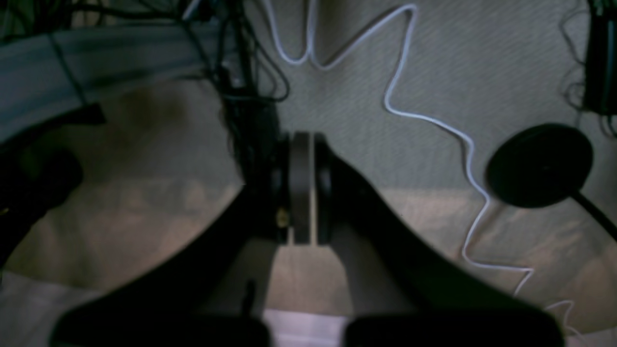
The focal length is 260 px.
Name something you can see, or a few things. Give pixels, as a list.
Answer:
- white cable [434,120]

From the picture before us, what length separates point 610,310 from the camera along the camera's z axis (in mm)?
416

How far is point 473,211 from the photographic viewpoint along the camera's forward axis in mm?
355
